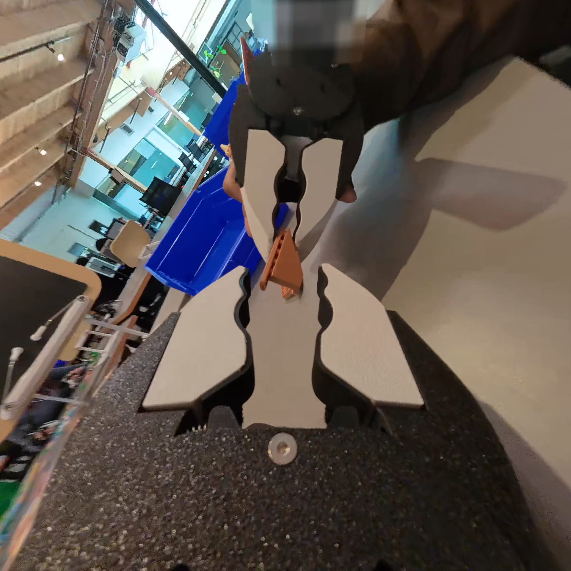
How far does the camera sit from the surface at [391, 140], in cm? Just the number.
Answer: 28.6
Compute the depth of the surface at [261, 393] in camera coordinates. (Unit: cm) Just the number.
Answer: 23.3
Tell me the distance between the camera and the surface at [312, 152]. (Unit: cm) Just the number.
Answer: 16.4
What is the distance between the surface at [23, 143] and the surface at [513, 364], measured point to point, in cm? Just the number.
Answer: 726.5
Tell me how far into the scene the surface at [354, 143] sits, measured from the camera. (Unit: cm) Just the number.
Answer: 16.4
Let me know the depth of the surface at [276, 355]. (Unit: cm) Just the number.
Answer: 24.3
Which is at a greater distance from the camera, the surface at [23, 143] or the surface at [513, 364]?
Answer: surface at [23, 143]
